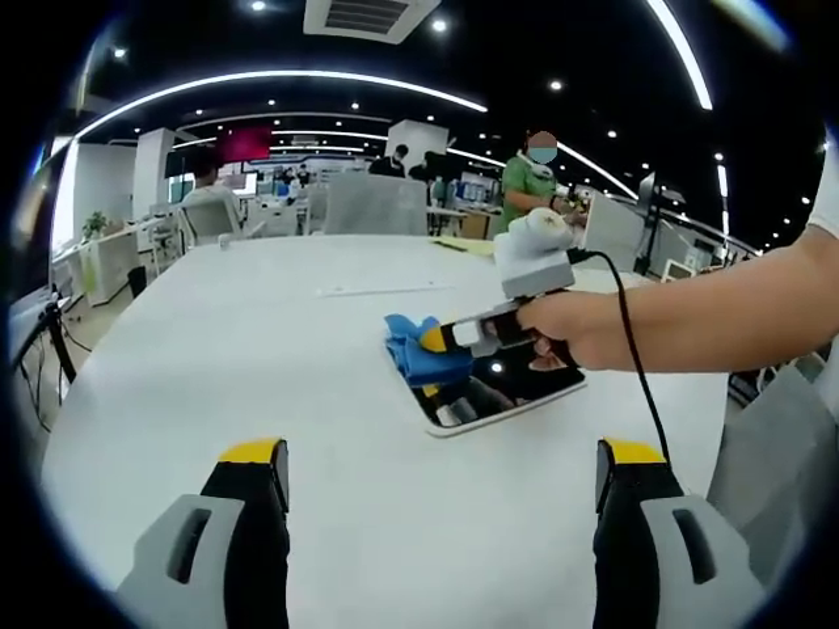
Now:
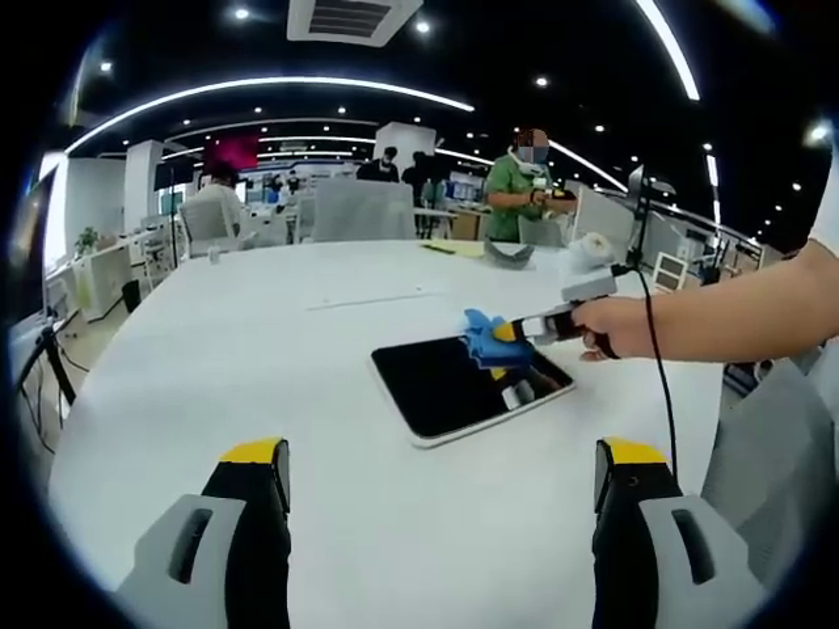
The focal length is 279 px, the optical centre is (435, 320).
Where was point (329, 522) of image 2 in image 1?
[334, 511]
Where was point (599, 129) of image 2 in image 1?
[612, 134]
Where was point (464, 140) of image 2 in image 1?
[476, 141]
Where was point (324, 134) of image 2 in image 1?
[336, 129]
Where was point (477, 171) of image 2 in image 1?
[488, 172]
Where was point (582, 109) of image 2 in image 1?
[595, 114]
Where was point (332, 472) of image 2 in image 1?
[339, 459]
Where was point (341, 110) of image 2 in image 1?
[354, 106]
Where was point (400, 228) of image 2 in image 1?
[411, 224]
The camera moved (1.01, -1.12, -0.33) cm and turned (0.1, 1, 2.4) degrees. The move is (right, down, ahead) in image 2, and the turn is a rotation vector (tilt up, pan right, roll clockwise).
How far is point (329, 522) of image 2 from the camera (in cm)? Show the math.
Same point in image 1: (334, 511)
Lens distortion: too large to triangulate
Depth ≈ 15.1 cm
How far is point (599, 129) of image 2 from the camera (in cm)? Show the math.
Same point in image 1: (612, 134)
Lens distortion: too large to triangulate
Depth ≈ 334.6 cm
